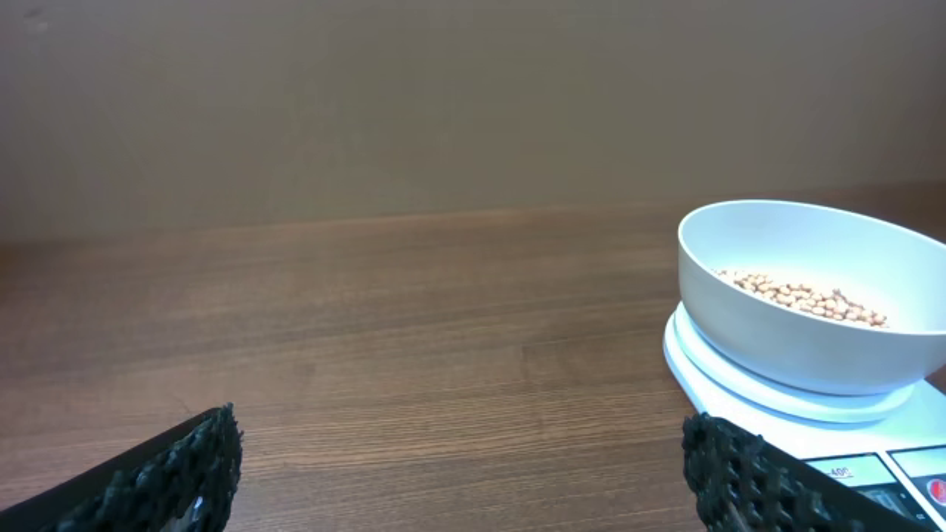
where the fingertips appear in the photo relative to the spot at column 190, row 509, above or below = Above.
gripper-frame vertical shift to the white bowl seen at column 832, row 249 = Down 2.8 inches.
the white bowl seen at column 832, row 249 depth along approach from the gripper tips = 10.0 inches.
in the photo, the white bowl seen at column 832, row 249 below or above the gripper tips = Above.
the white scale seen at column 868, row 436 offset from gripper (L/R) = Right 8.9 inches.
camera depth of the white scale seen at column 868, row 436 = 10.7 inches.
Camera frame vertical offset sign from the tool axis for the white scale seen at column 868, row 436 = Down.
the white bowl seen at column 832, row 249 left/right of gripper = Right.
